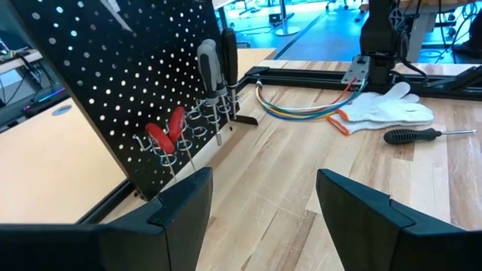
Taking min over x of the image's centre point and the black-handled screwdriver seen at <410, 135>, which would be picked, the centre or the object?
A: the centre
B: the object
A: the centre
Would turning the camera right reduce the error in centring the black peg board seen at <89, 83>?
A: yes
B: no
B: no
